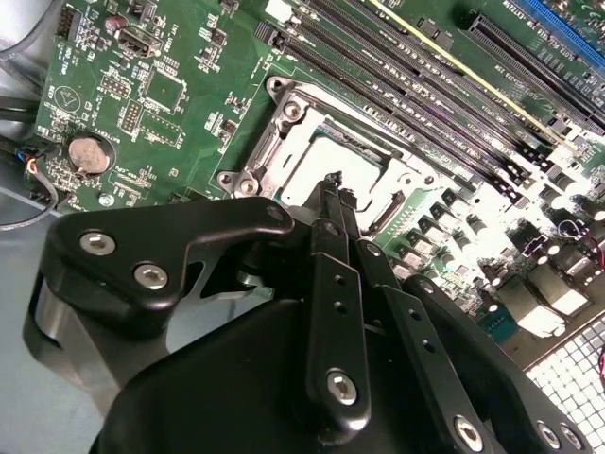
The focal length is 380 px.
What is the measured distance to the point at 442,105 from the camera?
179 mm

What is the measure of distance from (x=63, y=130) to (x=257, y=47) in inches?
4.27

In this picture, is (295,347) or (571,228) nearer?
(295,347)

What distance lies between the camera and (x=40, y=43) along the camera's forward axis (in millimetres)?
181

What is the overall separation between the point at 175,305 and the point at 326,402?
0.107 feet

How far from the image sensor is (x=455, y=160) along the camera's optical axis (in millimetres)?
194

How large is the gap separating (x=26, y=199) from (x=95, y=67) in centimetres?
8.4

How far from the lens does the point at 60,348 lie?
75mm

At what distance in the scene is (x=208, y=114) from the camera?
0.185m

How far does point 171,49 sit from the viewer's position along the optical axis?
0.170m

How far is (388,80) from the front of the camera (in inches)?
6.81

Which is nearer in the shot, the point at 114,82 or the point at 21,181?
the point at 114,82

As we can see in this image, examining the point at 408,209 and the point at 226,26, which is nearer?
the point at 226,26

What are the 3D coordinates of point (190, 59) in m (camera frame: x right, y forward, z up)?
(-0.051, 0.172, 0.077)

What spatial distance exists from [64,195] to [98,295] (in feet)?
0.558

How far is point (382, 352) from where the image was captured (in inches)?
3.37

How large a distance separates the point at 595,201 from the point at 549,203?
3.1 cm

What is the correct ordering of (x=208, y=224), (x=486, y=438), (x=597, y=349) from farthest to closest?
1. (x=597, y=349)
2. (x=208, y=224)
3. (x=486, y=438)

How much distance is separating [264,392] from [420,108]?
0.156 meters

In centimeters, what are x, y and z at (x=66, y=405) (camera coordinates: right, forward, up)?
(-8.9, 14.0, -6.8)

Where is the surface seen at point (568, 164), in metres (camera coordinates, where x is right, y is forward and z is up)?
(0.142, 0.197, 0.032)

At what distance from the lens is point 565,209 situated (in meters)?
0.211

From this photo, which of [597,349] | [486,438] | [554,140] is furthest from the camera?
[597,349]
